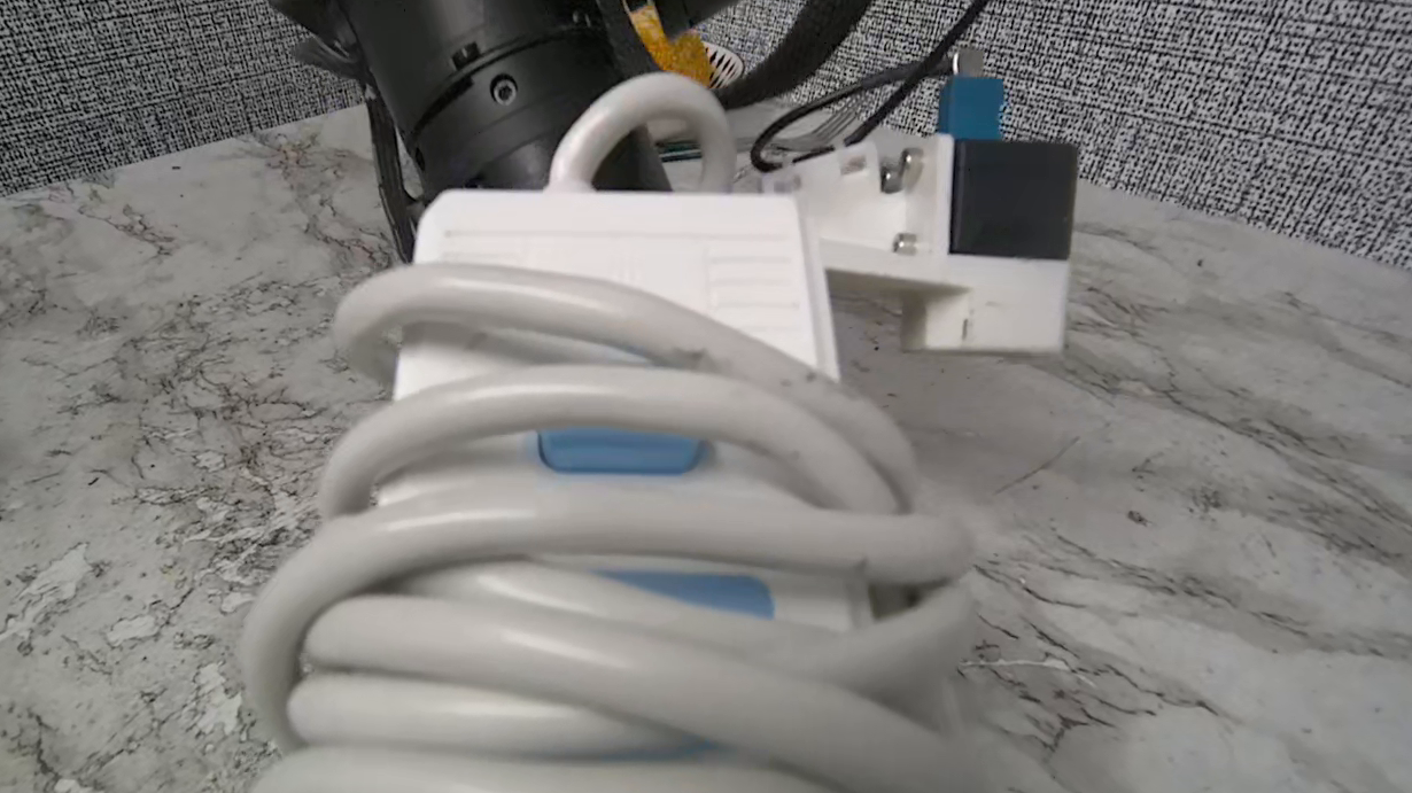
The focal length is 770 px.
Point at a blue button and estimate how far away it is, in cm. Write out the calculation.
Location: (580, 451)
Opposite edges: (538, 449), (702, 454)
Apparent span = sqrt((702 - 538)^2 + (454 - 449)^2) = 164 px
Physical span ≈ 1.7 cm
Depth = focal length * physical span / apparent span = 770 * 1.7 / 164 = 8.0 cm
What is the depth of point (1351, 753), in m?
0.211
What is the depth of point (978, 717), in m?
0.223
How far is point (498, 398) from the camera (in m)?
0.075
